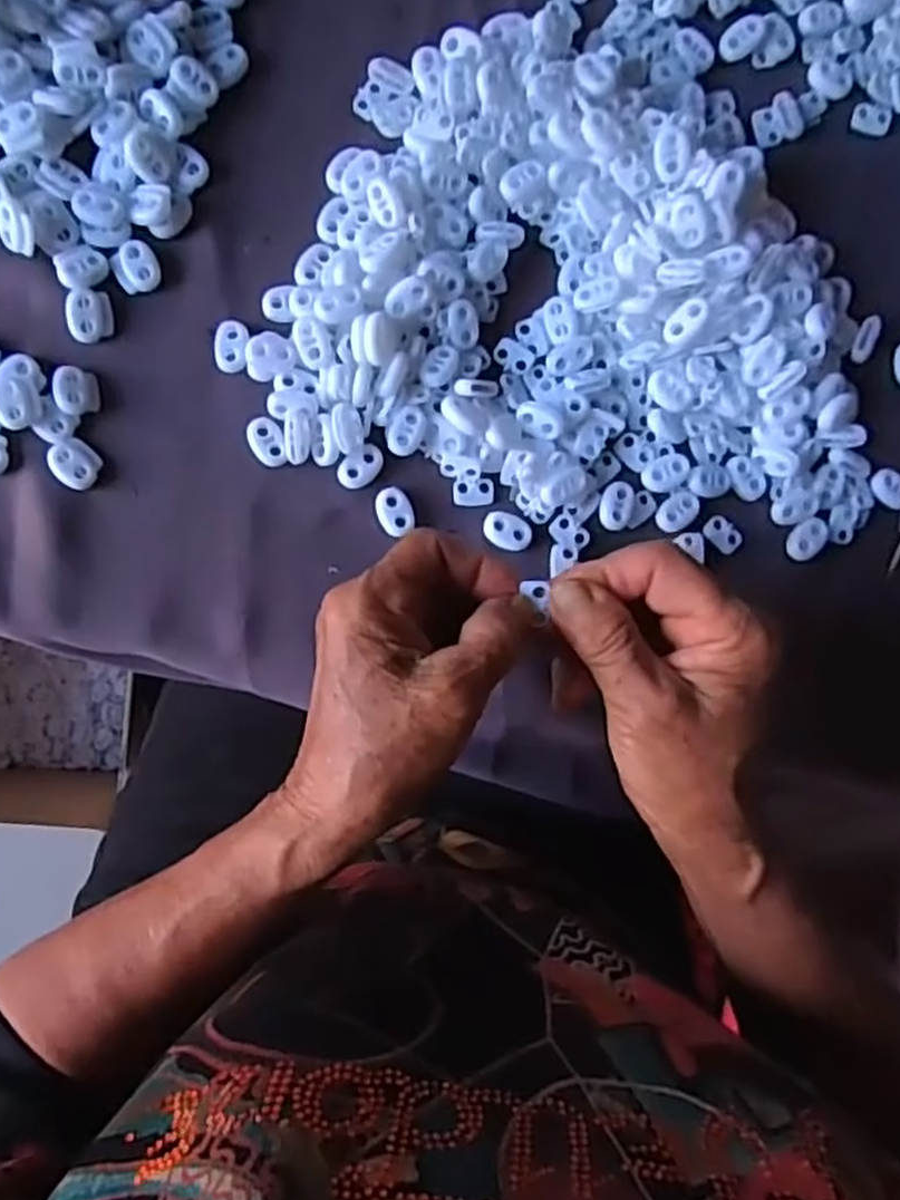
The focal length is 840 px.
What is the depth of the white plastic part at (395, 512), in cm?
37.6
